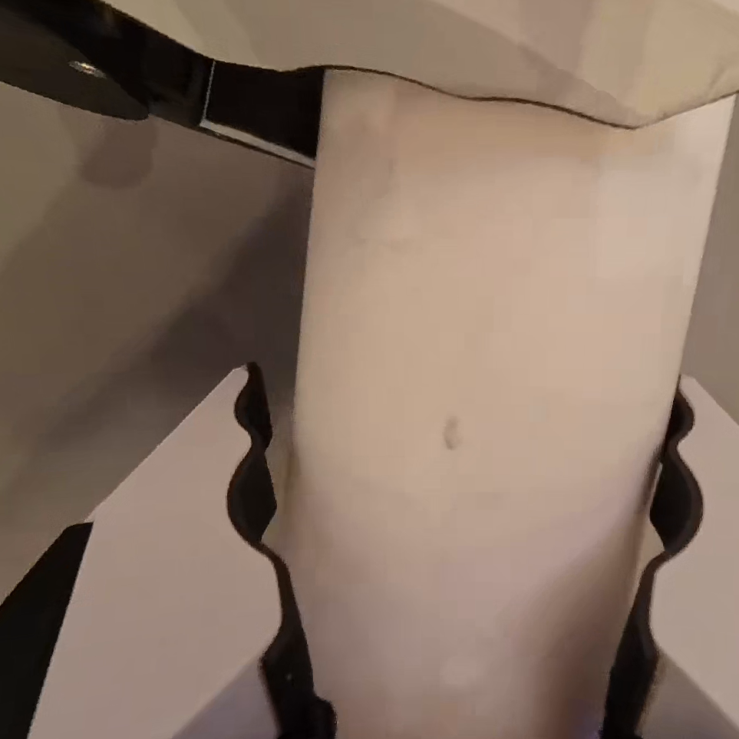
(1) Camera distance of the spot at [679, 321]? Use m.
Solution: 0.098 meters
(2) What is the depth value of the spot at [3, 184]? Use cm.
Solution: 24.8 centimeters
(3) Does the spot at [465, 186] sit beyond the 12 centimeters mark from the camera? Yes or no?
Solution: no
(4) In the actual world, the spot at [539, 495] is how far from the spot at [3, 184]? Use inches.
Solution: 9.2 inches
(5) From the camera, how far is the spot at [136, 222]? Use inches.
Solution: 9.6 inches
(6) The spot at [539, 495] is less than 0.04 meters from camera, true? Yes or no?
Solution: no
